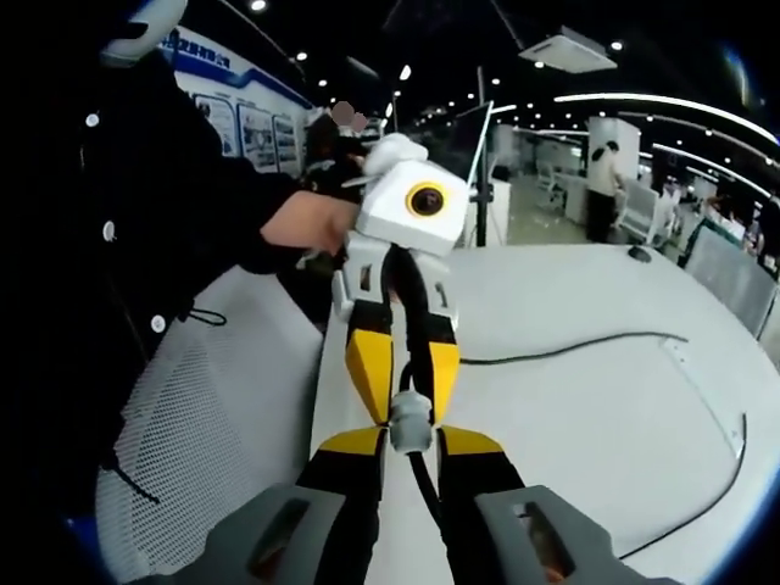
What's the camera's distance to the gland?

about 10.7 centimeters

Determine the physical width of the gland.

about 1.8 centimeters

